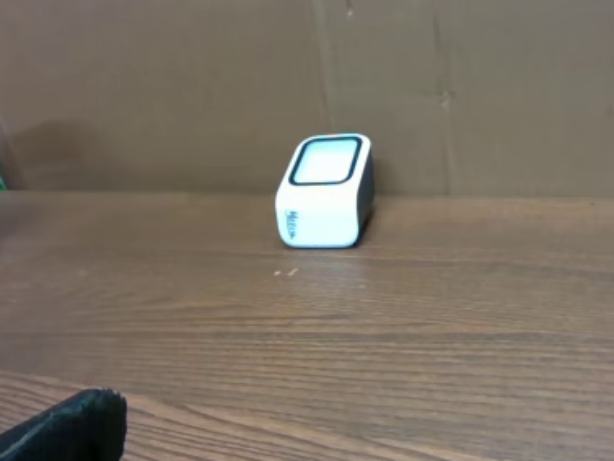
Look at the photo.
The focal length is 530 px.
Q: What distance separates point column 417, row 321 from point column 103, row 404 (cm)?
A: 35.4 cm.
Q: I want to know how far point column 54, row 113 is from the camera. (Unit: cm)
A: 89.6 cm.
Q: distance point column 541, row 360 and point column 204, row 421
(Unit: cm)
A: 23.7 cm.
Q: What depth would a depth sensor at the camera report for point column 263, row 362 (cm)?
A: 41.7 cm.
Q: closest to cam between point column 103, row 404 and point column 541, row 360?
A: Point column 103, row 404.
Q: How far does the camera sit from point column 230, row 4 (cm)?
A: 66.5 cm.
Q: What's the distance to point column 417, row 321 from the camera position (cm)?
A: 42.4 cm.
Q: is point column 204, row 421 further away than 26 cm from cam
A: Yep.
